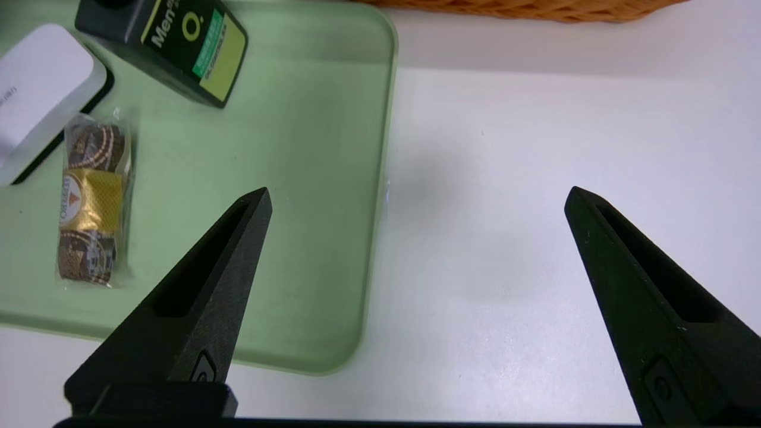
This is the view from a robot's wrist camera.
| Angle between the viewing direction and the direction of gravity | 9 deg |
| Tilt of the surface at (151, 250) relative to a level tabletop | 1 deg |
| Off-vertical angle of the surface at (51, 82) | 83 deg |
